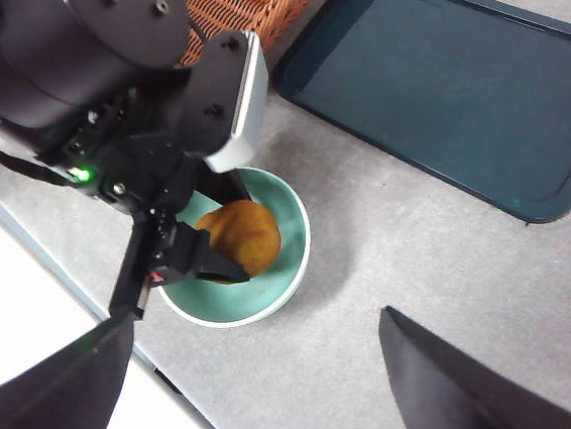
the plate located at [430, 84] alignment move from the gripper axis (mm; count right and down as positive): [+145, -35]
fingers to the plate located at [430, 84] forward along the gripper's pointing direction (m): 0.291
